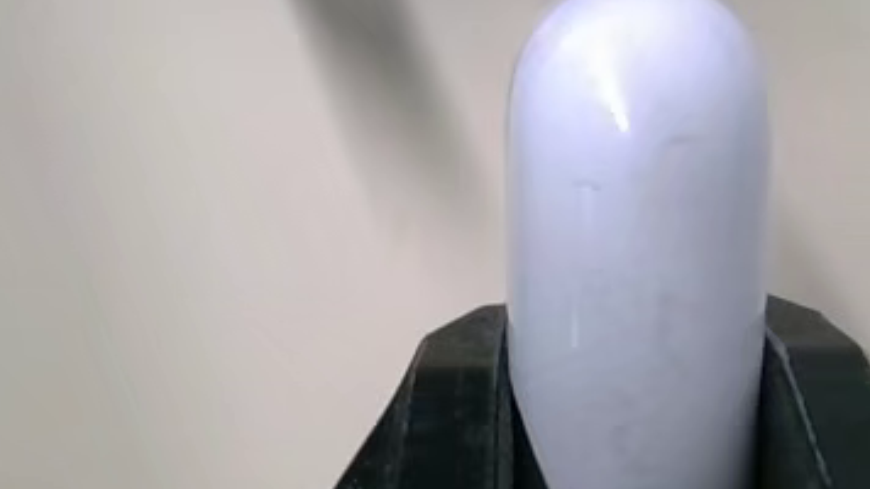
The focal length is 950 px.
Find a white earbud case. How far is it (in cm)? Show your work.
Location: (634, 257)
Endpoints: (510, 284), (764, 296)
Apparent span = sqrt((764 - 510)^2 + (296 - 284)^2) = 254 px
Actual span ≈ 2.0 cm
Depth = focal length * actual span / apparent span = 950 * 2.0 / 254 = 7.5 cm
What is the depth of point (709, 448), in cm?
7.1
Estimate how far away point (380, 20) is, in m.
0.191
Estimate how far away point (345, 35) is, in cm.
19.2
